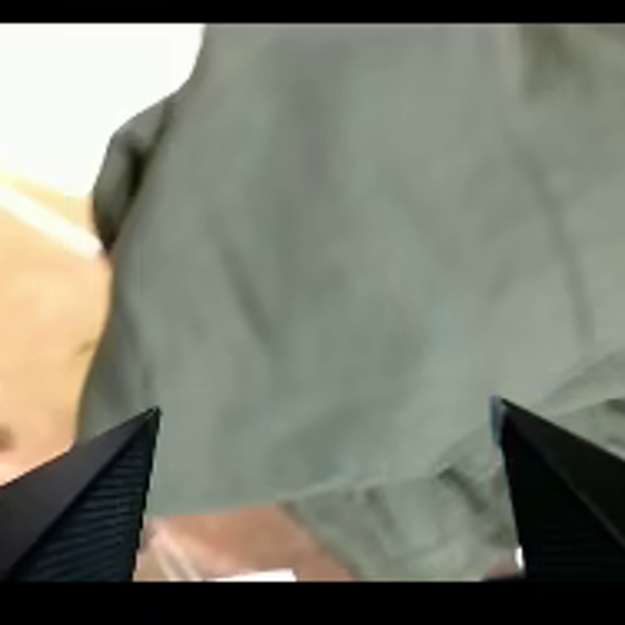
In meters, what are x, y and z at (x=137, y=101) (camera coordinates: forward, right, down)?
(0.294, -0.064, -0.078)

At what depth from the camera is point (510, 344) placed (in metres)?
0.364

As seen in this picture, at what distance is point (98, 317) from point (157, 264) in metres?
0.031

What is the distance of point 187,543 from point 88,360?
0.085 m

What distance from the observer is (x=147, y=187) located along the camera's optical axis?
28.7cm

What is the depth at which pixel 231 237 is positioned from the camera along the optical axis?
296 mm

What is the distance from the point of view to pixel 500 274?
1.167ft

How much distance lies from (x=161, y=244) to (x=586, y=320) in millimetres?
211

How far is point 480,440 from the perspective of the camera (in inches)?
14.44

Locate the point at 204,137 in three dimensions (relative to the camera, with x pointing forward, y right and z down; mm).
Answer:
(291, -39, -64)

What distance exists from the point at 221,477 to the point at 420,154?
15.3cm

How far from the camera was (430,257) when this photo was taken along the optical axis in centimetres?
33.8

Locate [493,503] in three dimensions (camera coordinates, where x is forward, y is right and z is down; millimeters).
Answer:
(379, 86, 91)

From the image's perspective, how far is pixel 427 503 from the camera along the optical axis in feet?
1.208

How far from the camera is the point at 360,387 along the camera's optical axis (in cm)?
33.1

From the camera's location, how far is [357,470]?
33.6 cm

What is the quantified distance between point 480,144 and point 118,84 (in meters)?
0.153

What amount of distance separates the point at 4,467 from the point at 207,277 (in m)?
0.099
